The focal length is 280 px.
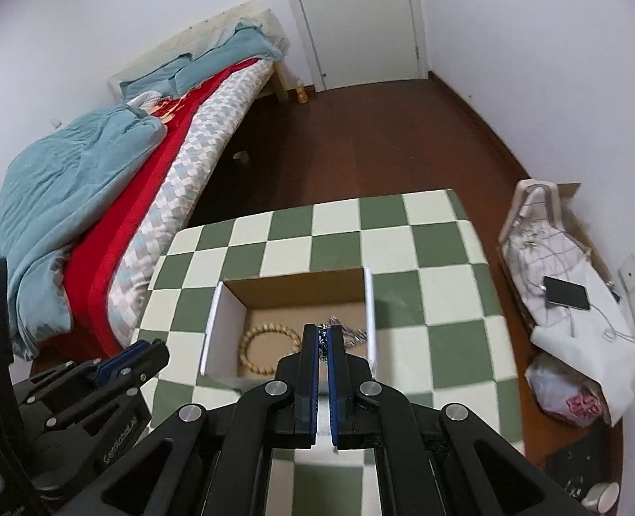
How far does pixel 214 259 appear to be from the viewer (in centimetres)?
45.8

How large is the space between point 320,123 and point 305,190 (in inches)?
26.78

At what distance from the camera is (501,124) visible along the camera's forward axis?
100.6cm

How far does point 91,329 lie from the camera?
449 millimetres

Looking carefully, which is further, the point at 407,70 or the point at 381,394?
the point at 407,70

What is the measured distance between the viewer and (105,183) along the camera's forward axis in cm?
60.4

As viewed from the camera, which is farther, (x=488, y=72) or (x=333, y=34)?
(x=333, y=34)

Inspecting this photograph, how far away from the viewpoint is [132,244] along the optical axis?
20.51 inches

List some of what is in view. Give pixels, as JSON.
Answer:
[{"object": "round beaded bracelet", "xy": [264, 348]}]

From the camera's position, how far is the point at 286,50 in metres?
1.67

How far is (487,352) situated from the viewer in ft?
0.87

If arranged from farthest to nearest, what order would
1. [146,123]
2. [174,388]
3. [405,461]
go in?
1. [146,123]
2. [174,388]
3. [405,461]

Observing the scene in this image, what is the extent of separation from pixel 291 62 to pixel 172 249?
1960 millimetres

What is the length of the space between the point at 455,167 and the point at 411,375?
1.13 meters

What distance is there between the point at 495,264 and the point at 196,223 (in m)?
1.30

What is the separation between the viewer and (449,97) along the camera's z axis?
60.37 inches

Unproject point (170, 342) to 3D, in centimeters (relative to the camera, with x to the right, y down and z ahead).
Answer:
(-23.0, 13.1, 37.7)

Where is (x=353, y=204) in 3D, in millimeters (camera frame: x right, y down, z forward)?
(60, -89, 455)
